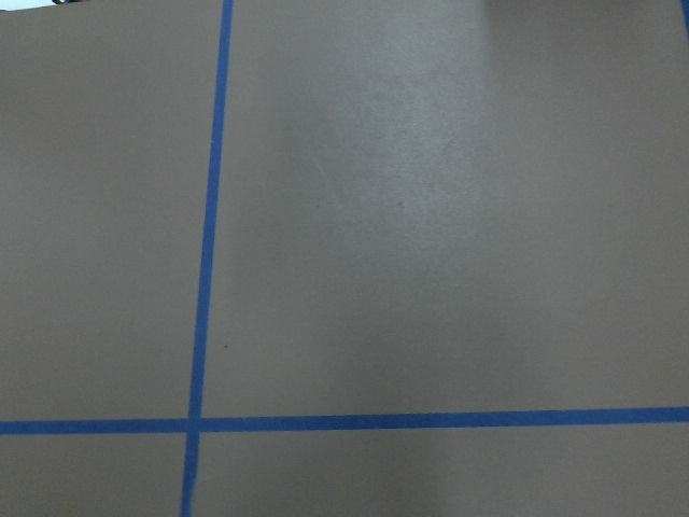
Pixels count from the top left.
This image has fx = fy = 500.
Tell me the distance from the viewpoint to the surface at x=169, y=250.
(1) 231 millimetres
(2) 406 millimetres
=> 2
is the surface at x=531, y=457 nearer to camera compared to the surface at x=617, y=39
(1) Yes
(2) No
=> 1
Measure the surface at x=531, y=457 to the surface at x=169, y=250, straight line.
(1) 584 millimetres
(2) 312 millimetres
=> 2
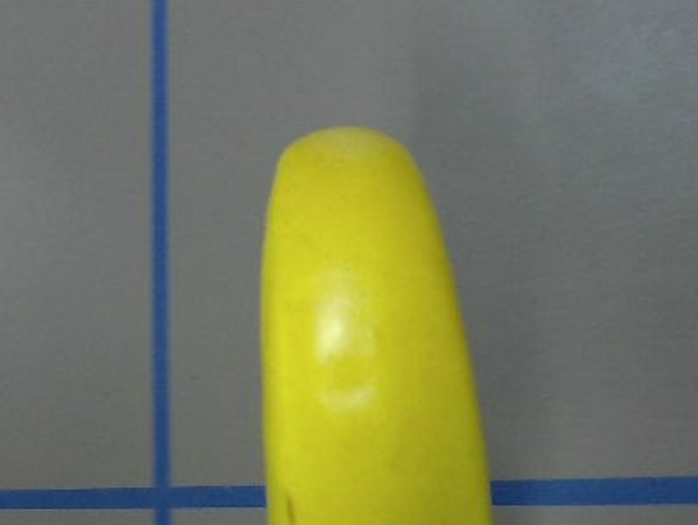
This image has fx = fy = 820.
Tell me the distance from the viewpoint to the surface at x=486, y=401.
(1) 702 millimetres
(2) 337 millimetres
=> 2
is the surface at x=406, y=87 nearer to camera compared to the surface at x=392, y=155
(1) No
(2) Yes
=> 1
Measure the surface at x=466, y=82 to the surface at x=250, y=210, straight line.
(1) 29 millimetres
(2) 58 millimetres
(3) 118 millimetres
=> 3
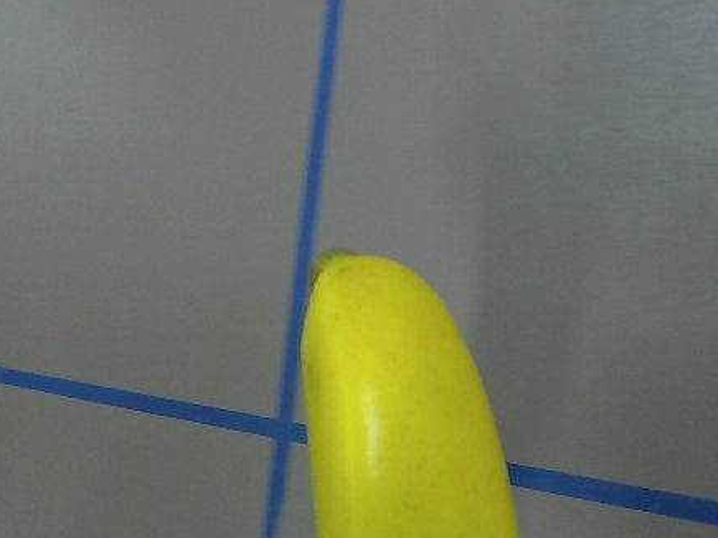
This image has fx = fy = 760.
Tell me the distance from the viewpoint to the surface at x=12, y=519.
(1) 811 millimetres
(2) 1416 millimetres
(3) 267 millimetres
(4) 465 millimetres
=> 4
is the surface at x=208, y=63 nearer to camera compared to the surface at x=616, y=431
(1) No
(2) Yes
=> 1
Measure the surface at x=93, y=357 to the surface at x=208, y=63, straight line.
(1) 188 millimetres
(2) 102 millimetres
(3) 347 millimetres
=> 1
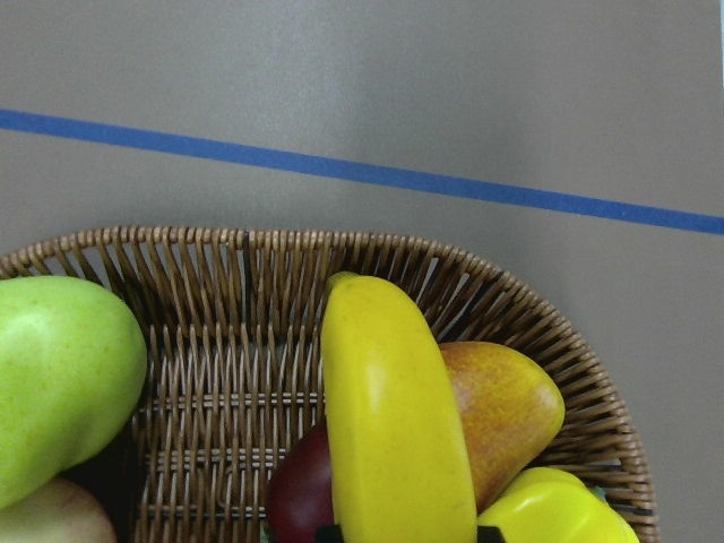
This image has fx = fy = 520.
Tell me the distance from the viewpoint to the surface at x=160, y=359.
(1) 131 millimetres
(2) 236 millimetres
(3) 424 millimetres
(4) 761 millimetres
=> 2
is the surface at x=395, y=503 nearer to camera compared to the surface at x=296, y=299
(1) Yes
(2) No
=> 1
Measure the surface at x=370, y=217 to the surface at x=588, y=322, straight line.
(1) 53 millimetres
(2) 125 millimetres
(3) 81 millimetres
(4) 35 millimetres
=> 2
